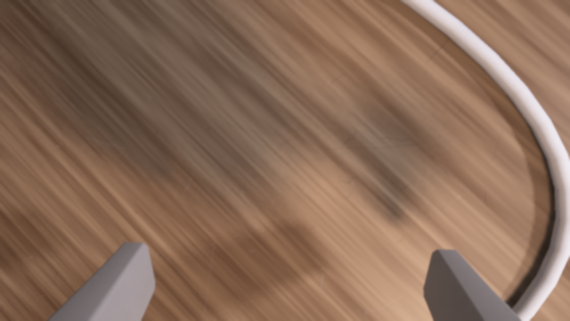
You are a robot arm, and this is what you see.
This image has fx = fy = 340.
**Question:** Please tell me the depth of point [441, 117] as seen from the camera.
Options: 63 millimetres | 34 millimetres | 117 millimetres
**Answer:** 117 millimetres

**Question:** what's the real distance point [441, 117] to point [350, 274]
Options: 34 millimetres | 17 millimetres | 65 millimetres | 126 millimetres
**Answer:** 65 millimetres

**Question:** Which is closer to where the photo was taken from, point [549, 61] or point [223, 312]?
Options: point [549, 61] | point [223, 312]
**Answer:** point [549, 61]

